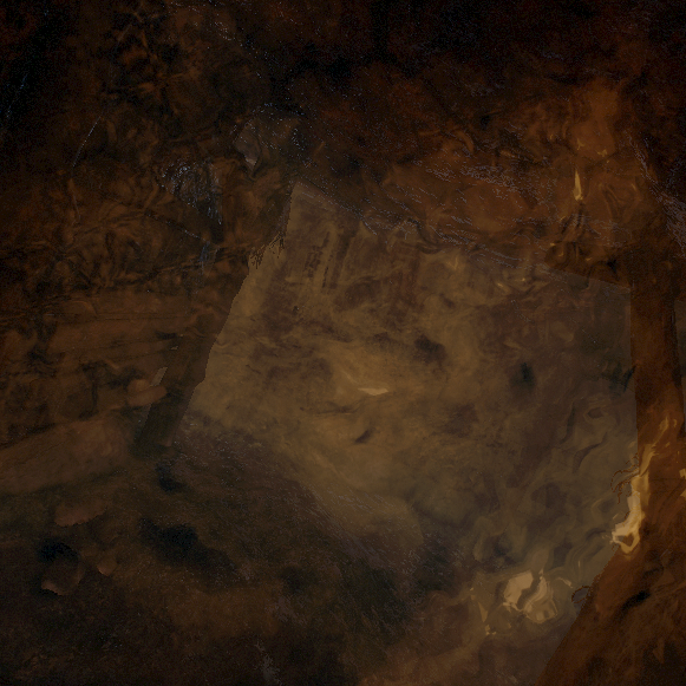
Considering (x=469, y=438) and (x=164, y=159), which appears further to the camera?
(x=469, y=438)

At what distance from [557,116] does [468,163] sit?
0.77m

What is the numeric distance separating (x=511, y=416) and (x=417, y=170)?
204 inches

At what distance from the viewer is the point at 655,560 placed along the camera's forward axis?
2.17m

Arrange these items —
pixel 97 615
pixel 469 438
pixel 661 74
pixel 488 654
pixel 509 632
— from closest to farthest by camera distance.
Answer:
pixel 661 74 → pixel 97 615 → pixel 488 654 → pixel 509 632 → pixel 469 438

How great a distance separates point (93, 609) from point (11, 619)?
1.79ft

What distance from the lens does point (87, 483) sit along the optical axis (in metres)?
4.26

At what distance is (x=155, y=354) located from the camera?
181 inches

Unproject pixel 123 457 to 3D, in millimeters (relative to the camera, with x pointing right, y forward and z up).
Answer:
(-2763, 4727, -1439)

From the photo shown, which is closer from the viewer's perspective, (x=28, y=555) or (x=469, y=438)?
(x=28, y=555)

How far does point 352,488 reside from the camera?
718 cm

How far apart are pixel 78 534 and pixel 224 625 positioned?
170cm

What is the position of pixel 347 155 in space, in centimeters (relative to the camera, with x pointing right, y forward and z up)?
(5, 399, 200)

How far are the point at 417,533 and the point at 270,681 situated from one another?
411cm

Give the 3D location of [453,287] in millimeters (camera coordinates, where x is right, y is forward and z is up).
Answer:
(1939, 6632, 973)

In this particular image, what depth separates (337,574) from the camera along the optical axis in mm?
4538

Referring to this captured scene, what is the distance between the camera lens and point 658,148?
1.87 m

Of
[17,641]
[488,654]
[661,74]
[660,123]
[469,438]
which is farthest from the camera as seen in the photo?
[469,438]

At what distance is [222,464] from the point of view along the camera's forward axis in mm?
5991

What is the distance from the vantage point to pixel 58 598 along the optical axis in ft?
10.2

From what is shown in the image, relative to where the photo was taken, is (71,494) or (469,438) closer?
(71,494)

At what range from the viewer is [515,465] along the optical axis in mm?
7231

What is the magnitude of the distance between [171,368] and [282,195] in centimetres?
283
